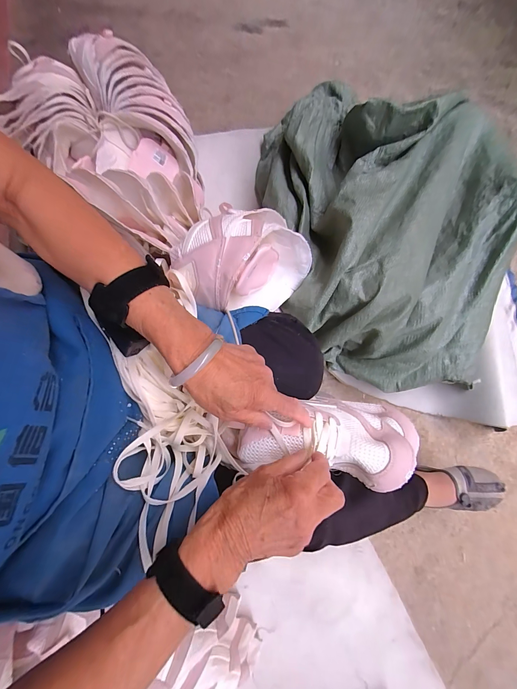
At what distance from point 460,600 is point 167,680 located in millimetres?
618

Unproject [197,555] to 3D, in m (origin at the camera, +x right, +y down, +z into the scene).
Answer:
(-0.046, 0.161, 0.218)

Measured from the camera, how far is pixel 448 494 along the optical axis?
572 millimetres

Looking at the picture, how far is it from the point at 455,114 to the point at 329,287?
0.512m

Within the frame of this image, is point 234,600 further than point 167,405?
Yes

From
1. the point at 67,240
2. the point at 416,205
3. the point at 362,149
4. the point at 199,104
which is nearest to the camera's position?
the point at 67,240

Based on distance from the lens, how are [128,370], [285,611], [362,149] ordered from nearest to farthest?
[128,370] → [285,611] → [362,149]

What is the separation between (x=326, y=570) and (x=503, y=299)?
0.855m

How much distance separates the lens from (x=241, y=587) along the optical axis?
0.588 m

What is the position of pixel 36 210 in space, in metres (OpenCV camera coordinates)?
(-0.172, -0.104, 0.222)

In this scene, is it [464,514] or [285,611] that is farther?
[464,514]

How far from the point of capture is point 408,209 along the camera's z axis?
1.760 ft

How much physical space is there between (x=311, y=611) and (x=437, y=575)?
0.970 feet

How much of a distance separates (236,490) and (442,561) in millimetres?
681

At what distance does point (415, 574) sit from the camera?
0.633 m

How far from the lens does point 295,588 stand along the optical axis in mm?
576

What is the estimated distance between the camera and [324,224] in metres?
0.578

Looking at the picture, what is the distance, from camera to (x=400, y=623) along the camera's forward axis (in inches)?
23.72

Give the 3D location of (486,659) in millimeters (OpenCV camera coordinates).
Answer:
(481, 665, 605)

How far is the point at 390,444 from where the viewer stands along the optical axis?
0.321 metres

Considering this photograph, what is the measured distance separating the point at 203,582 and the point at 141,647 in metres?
0.049

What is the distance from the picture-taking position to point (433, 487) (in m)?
0.572

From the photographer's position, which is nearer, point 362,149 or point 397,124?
point 397,124
